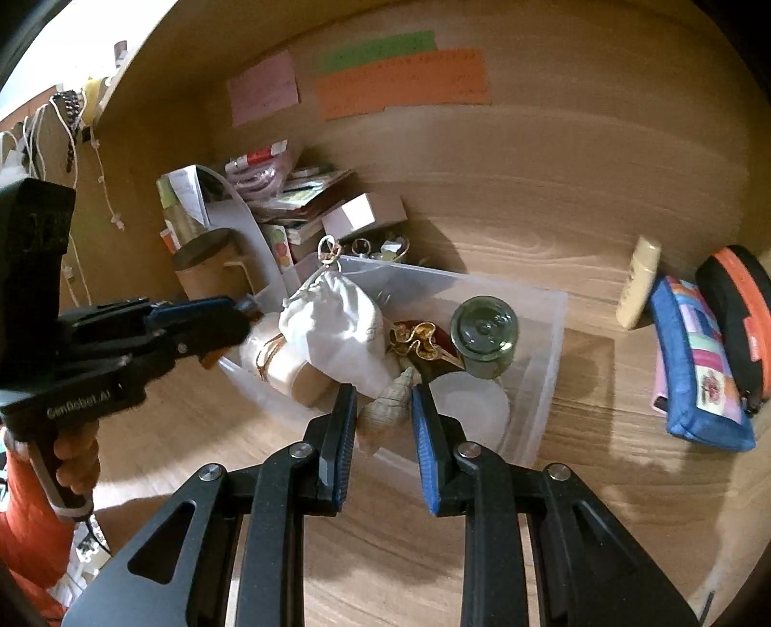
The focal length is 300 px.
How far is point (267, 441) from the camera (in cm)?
21.5
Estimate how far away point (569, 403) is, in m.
0.198
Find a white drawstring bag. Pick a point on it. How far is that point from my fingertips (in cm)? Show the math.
Where the fingertips would meet: at (385, 400), depth ~ 12.9 cm
White drawstring bag: at (330, 320), depth ~ 19.7 cm
Ahead = object depth - fingertip depth = 19.7 - 12.9 = 6.8 cm
Right of the fingertips ~ -3.6 cm
Down from the fingertips ~ -3.5 cm
Distance = sqrt(ahead**2 + right**2 + down**2) = sqrt(6.8**2 + (-3.6)**2 + (-3.5)**2) = 8.5 cm
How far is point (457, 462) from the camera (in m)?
0.073
